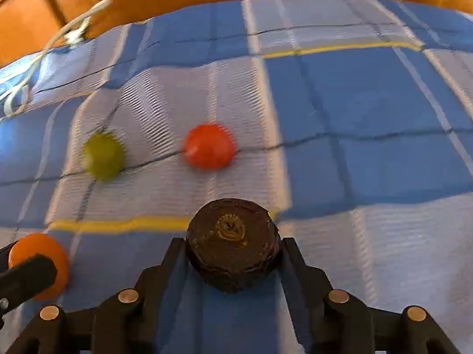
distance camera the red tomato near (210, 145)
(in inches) 6.0
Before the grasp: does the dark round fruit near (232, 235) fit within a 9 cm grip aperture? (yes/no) yes
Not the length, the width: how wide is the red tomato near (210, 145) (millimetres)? 31
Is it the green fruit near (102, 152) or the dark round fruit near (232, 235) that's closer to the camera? dark round fruit
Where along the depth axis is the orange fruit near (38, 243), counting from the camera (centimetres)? 12.4
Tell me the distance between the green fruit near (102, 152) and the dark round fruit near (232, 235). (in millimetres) 108
